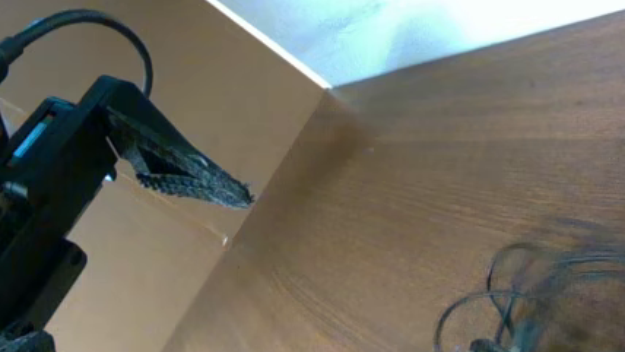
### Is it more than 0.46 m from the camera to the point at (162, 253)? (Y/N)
Y

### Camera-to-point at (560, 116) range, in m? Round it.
0.46

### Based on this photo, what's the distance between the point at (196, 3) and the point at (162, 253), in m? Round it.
0.54

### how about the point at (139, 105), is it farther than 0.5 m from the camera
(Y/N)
N

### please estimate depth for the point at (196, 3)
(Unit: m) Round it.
1.00

